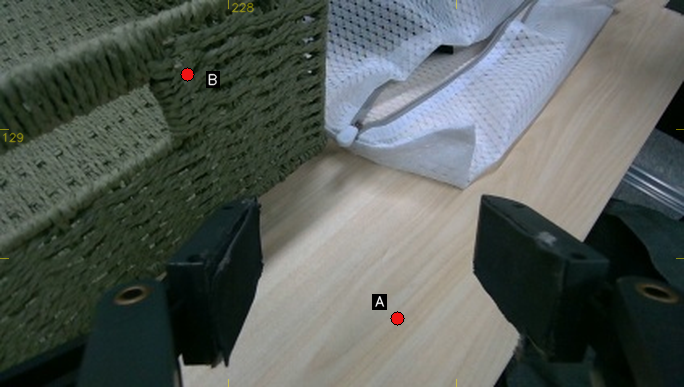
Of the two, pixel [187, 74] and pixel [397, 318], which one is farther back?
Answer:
It's pixel [397, 318].
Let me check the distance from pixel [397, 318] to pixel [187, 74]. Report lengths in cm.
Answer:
roughly 14.9 cm
